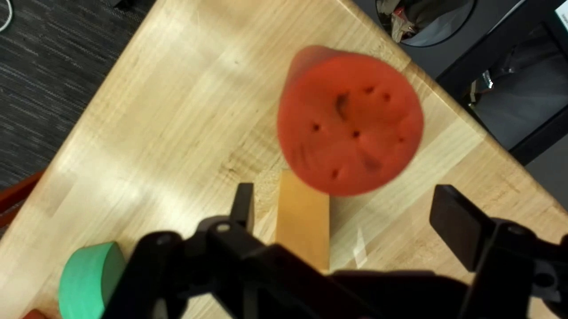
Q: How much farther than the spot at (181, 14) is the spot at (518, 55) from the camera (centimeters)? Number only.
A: 61.5
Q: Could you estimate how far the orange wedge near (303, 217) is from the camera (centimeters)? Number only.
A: 23.0
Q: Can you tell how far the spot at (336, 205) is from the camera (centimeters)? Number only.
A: 26.0
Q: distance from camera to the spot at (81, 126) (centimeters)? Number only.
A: 24.6
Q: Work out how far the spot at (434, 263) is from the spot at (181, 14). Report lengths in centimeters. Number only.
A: 27.5
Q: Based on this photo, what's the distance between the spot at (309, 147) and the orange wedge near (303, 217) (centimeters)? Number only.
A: 15.3
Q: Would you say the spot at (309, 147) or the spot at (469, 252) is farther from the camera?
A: spot at (469, 252)
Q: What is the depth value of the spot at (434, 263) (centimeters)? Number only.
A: 27.3
